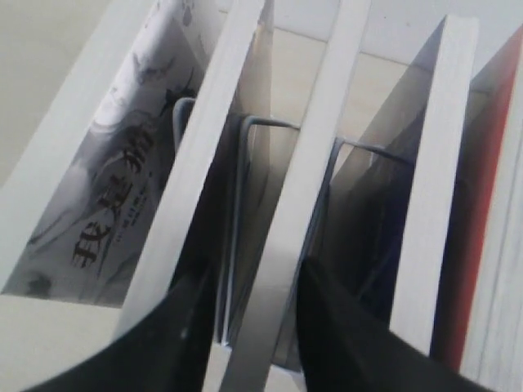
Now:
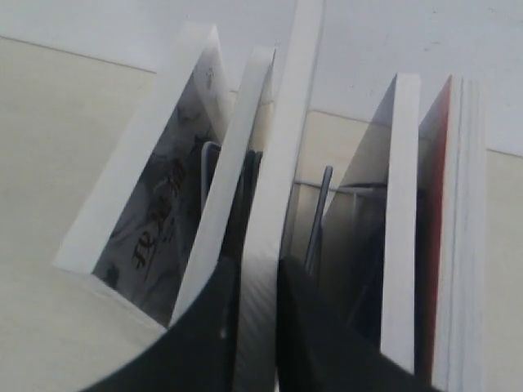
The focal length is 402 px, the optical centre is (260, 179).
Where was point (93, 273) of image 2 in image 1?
[5, 292]
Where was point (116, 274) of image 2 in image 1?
[47, 283]
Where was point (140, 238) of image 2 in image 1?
[84, 233]
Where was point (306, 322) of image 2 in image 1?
on the gripper
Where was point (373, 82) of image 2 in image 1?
[413, 11]
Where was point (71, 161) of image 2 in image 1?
[59, 93]
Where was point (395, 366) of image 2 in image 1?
on the gripper
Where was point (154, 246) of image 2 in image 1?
[108, 235]
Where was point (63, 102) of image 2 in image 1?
[50, 22]
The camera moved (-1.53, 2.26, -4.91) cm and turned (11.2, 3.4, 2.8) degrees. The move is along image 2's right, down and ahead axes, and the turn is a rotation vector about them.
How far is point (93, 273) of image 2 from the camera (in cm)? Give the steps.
Same point in image 1: (5, 292)
Lens distortion: small
With the camera's turn undone = (5, 292) rotated by (-11.2, -3.4, -2.8) degrees = (-45, 405)
Disparity in x = -45 - 93 = -138 px
Pixels from centre = -45 - 260 = -305 px
Depth = (focal length * move right - pixels from centre * move ahead) / disparity = (402 * (-1.53) - (-305) * (-4.91)) / (-138) = (-615.06 - 1497.55) / (-138) = -2112.61 / (-138) = 15.3 cm
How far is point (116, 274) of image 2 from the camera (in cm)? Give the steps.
Same point in image 1: (47, 283)
Lens distortion: small
With the camera's turn undone = (47, 283) rotated by (-11.2, -3.4, -2.8) degrees = (5, 391)
Disparity in y = 391 - 274 = 117 px
Pixels from centre = 391 - 179 = 212 px
Depth = (focal length * move down - pixels from centre * move ahead) / disparity = (402 * 2.26 - 212 * (-4.91)) / 117 = (908.52 - (-1040.92)) / 117 = 1949.44 / 117 = 16.7 cm
